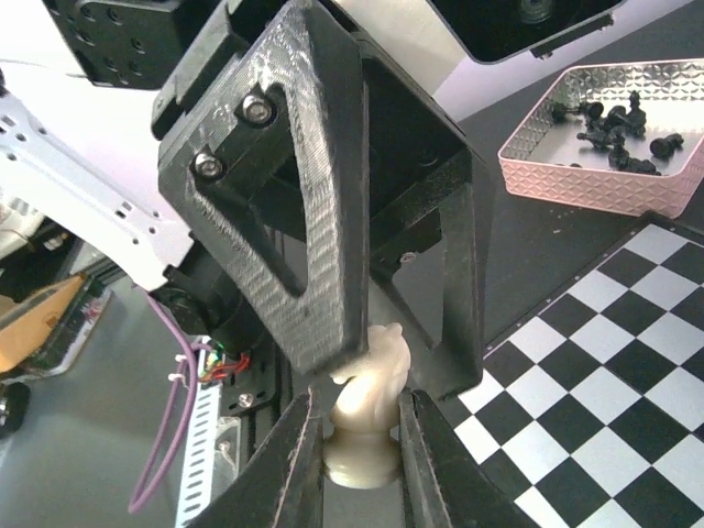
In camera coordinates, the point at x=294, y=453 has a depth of 6 cm.
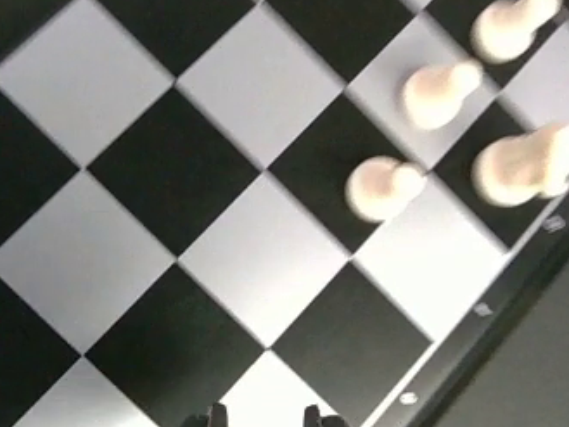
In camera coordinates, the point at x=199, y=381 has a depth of 16 cm.
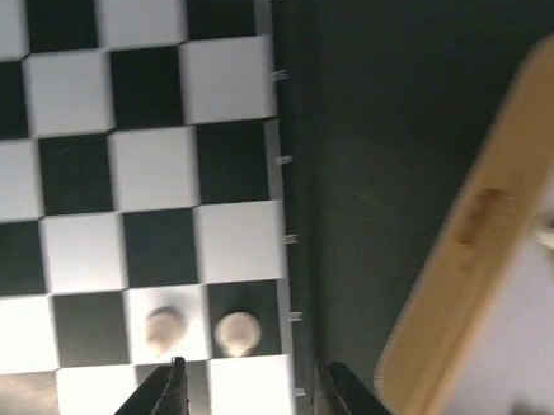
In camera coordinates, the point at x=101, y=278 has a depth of 20 cm.
